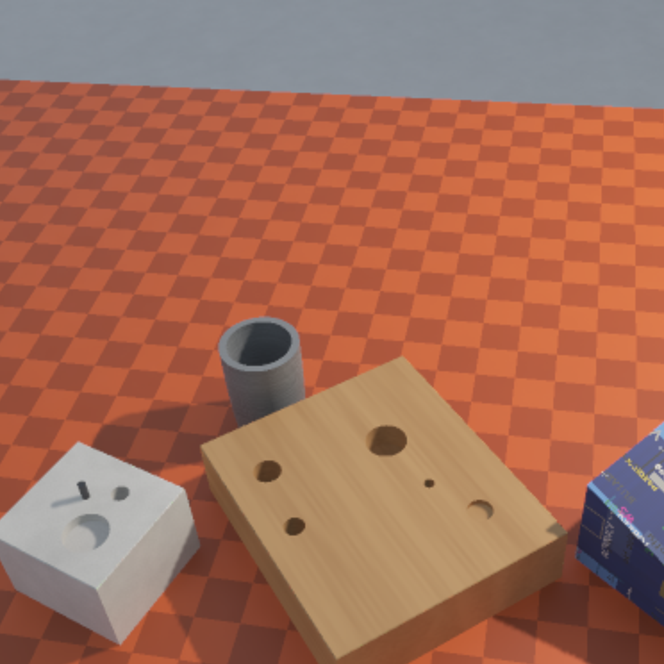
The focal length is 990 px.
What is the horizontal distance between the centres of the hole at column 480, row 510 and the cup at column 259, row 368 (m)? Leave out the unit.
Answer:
0.154
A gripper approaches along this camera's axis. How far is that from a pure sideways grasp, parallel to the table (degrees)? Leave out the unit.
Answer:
41
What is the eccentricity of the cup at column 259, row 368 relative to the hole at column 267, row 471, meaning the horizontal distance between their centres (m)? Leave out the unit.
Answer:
0.073
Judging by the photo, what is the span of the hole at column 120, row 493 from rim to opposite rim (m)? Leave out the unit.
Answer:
0.010
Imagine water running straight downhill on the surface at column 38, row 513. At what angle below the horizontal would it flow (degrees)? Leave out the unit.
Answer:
0
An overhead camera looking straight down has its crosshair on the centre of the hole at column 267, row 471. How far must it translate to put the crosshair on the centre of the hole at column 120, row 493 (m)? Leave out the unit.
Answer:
0.074
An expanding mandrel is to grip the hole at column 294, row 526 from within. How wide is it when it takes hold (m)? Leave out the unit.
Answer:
0.011
